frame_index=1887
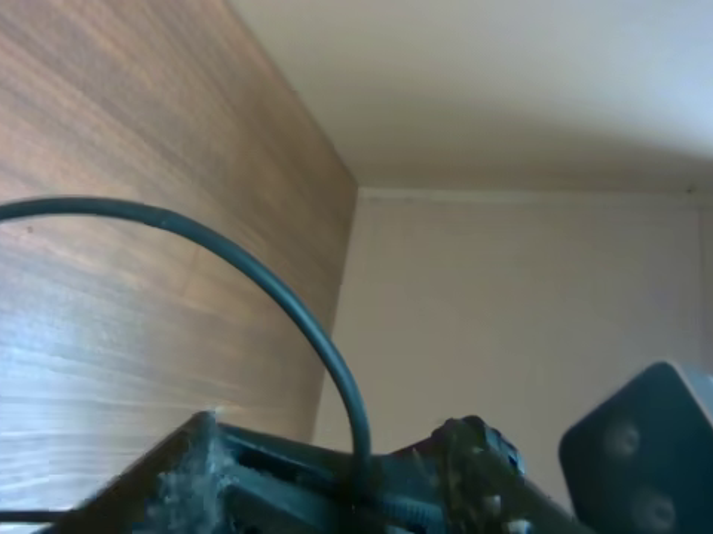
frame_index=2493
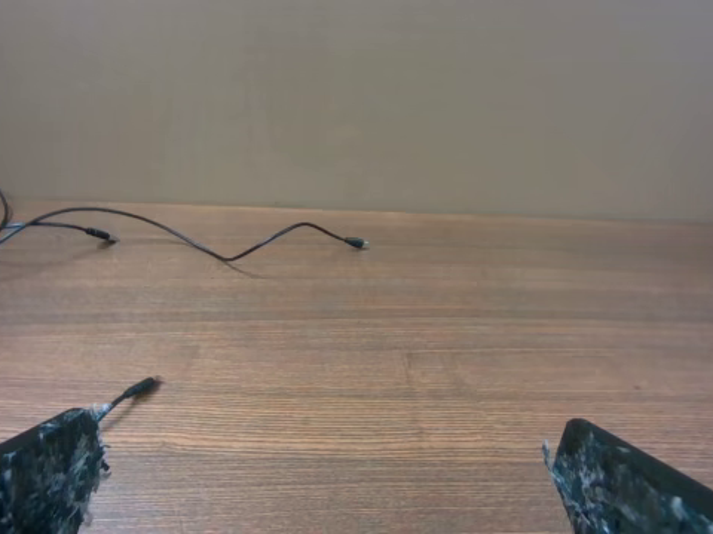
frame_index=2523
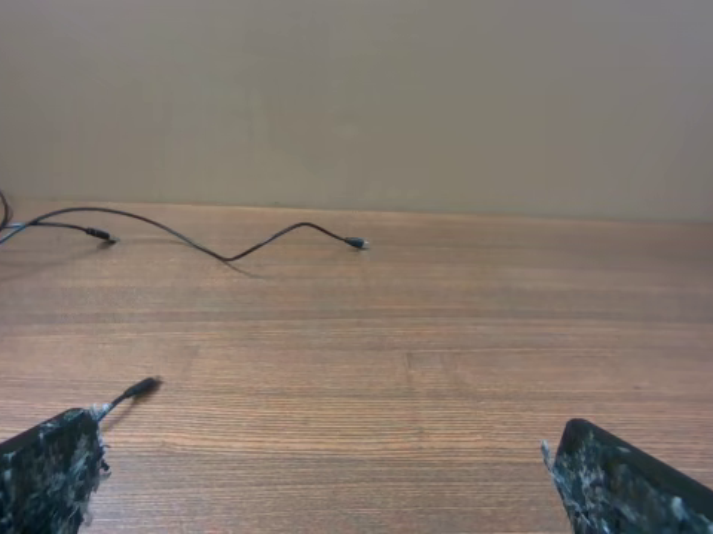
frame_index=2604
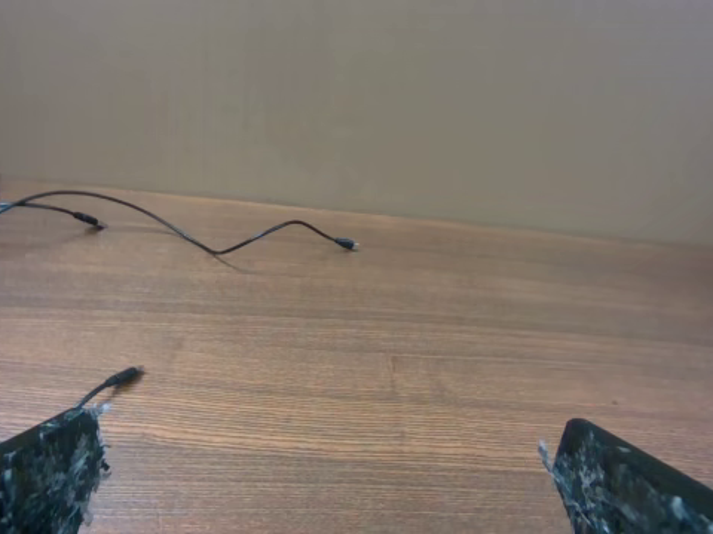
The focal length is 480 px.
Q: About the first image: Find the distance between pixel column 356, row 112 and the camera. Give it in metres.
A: Close to 0.815 meters.
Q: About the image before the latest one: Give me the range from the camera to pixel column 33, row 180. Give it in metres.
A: Pixel column 33, row 180 sits about 0.583 meters away.
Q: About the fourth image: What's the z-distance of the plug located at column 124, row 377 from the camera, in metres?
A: Close to 0.322 meters.
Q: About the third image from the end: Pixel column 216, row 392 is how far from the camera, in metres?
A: The depth is 0.332 meters.
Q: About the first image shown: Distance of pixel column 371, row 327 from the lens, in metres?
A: Somewhere near 0.979 meters.
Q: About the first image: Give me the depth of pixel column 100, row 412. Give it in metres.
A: It's 0.474 meters away.
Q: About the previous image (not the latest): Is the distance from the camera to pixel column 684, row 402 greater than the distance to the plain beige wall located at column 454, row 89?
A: no
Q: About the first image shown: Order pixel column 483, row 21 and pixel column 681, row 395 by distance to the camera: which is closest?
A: Pixel column 681, row 395 is nearer.
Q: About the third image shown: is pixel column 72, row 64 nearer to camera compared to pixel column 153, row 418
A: no
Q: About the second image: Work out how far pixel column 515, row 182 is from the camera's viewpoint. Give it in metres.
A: Close to 0.629 meters.
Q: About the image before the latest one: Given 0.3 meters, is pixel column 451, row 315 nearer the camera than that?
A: no
